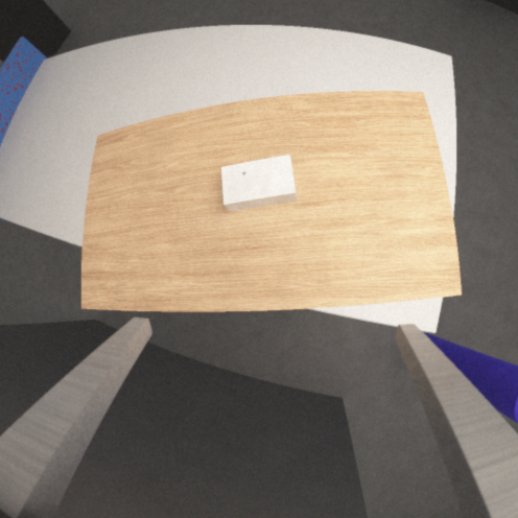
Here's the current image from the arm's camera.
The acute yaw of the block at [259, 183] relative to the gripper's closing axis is 8 deg.
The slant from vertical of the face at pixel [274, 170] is 90 deg.
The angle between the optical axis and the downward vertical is 13 deg.
